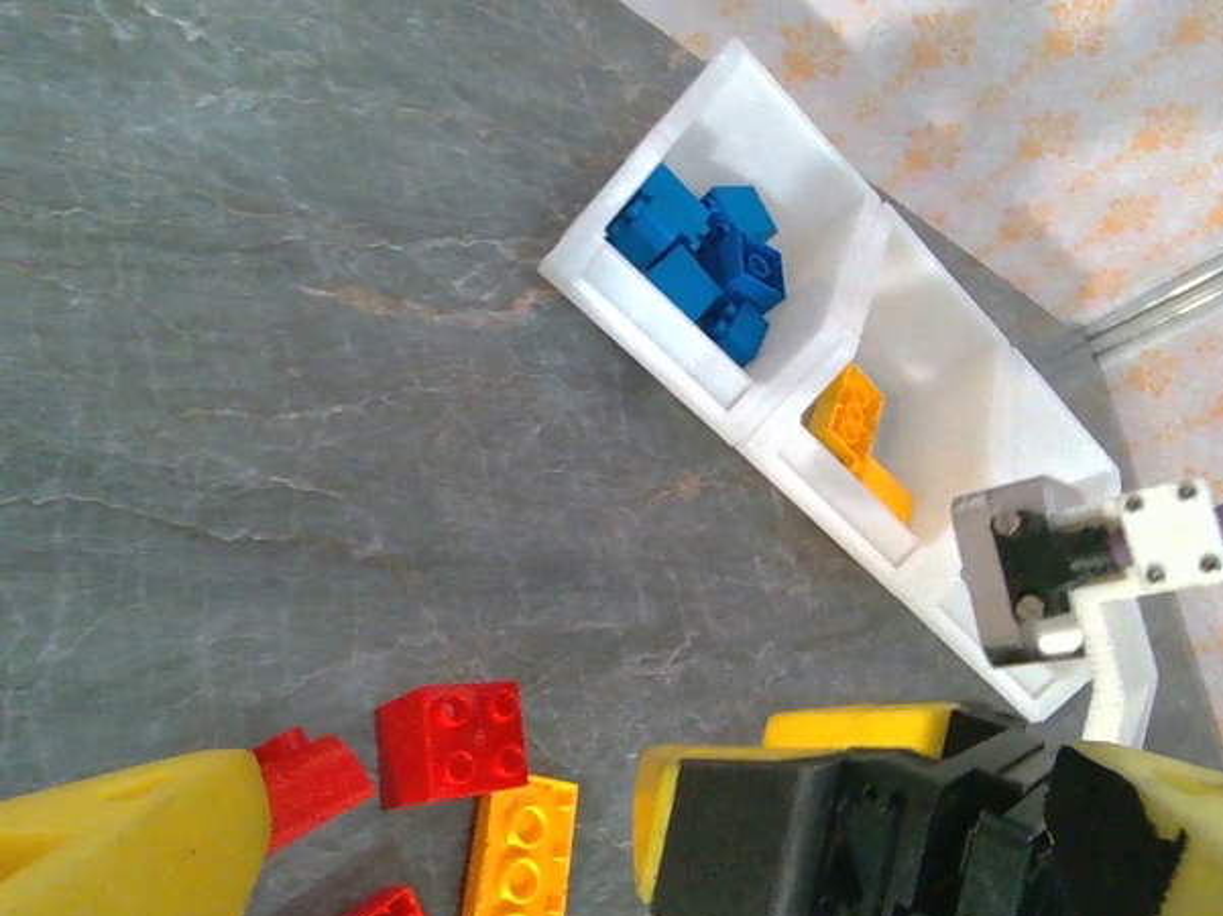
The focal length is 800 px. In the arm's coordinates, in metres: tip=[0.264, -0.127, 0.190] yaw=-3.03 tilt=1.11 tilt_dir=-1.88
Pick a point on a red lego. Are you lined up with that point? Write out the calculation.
Red lego: pixel (450, 741)
Where the gripper would land if lowered vertically: (245, 865)
Offset right in the picture ≈ 0.039 m
Offset up in the picture ≈ 0.032 m
Picture right, in the arm's axes = (cos(yaw), sin(yaw)) = (cos(-3.03), sin(-3.03)) = (-0.994, -0.111)
Picture up, in the arm's axes = (-sin(yaw), cos(yaw)) = (0.111, -0.994)
Move = offset right × picture right + offset up × picture up = 0.039 × (-0.994, -0.111) + 0.032 × (0.111, -0.994) = (-0.035, -0.036) m
New position = tip + move = (0.264, -0.127) + (-0.035, -0.036) = (0.229, -0.163) m
Length of the move = √((-0.035)² + (-0.036)²) = 0.050 m
Lined up (within 0.02 m)? 0.050 ≥ 0.02, so no
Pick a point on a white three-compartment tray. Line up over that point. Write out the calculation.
White three-compartment tray: pixel (973, 422)
Where the gripper would land if lowered vertically: (245, 865)
Offset right in the picture ≈ 0.311 m
Offset up in the picture ≈ 0.232 m
Picture right, in the arm's axes = (cos(yaw), sin(yaw)) = (cos(-3.03), sin(-3.03)) = (-0.994, -0.111)
Picture up, in the arm's axes = (-sin(yaw), cos(yaw)) = (0.111, -0.994)
Move = offset right × picture right + offset up × picture up = 0.311 × (-0.994, -0.111) + 0.232 × (0.111, -0.994) = (-0.283, -0.265) m
New position = tip + move = (0.264, -0.127) + (-0.283, -0.265) = (-0.019, -0.392) m
Length of the move = √((-0.283)² + (-0.265)²) = 0.388 m
Already lined up (within 0.02 m)? 0.388 ≥ 0.02, so no
